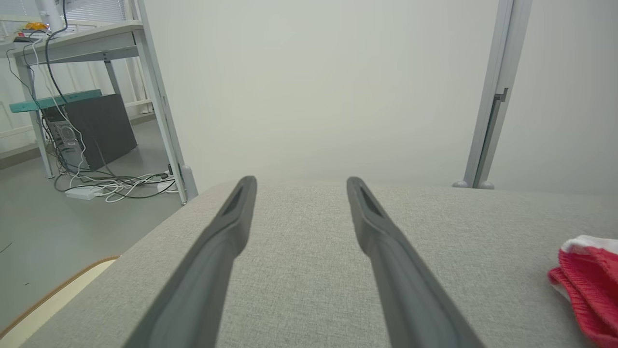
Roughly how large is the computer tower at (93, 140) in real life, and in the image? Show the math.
True span ≈ 46.3 cm
Edges: (80, 100), (102, 166)
Apparent span = √((102 - 80)² + (166 - 100)²) = 70 px
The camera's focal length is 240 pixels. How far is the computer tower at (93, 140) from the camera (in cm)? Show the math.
Distance = focal length × true span / apparent span = 240 × 46.3 / 70 = 158.7 cm
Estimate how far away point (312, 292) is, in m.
0.239
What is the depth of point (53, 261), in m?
0.895
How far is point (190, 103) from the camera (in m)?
0.824
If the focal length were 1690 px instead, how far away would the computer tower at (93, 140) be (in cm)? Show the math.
Distance = focal length × true span / apparent span = 1690 × 46.3 / 70 = 1117.8 cm
